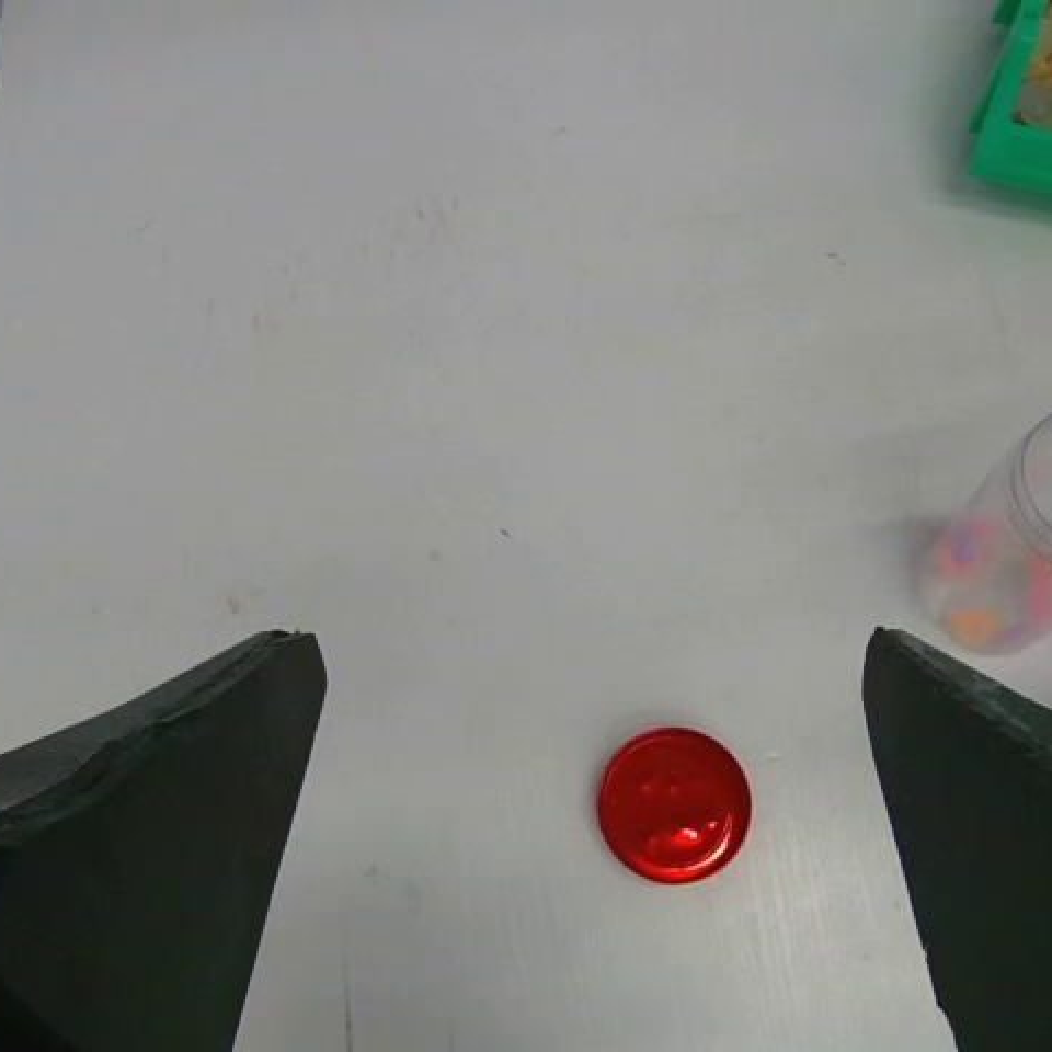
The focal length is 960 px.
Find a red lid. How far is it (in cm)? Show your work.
Location: (676, 790)
Edge pixels: (675, 728), (675, 882)
Apparent span = 882 − 728 = 154 px
Real span ≈ 6.2 cm
Distance = focal length × real span / apparent span = 960 × 6.2 / 154 = 38.6 cm
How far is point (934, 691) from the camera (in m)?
0.118
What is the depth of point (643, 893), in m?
0.393
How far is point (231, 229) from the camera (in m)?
0.533
